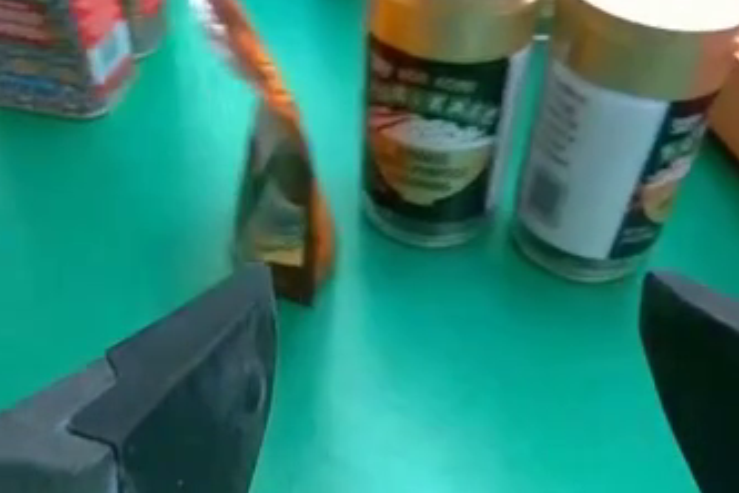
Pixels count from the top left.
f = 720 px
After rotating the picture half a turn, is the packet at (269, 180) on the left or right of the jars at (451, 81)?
right
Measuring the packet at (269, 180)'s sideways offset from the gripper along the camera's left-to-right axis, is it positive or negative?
negative
